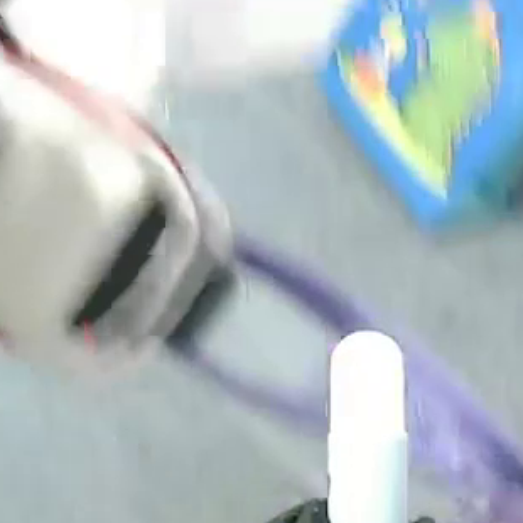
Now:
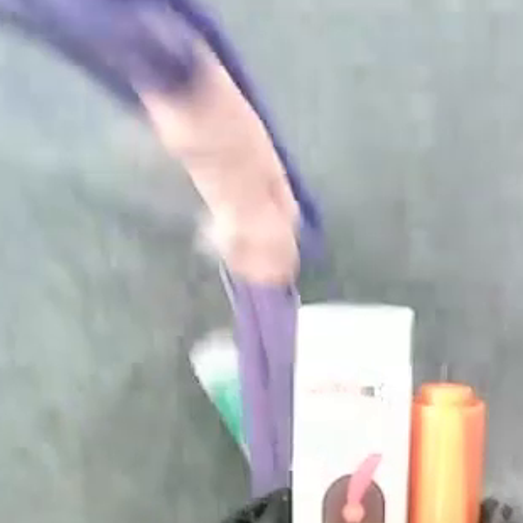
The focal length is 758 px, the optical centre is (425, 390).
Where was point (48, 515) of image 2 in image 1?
out of view
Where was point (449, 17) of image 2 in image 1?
out of view
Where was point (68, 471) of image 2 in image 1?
out of view
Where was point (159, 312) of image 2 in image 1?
out of view
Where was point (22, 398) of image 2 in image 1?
out of view
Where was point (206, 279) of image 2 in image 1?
out of view
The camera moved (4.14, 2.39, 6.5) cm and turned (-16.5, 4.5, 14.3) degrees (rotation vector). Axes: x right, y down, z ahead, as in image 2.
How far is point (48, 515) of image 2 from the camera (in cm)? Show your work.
Same point in image 1: out of view, so can't triangulate
Estimated depth ~ 26.9 cm
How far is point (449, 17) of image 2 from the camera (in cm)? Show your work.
Same point in image 1: out of view, so can't triangulate
Estimated depth ~ 37.4 cm
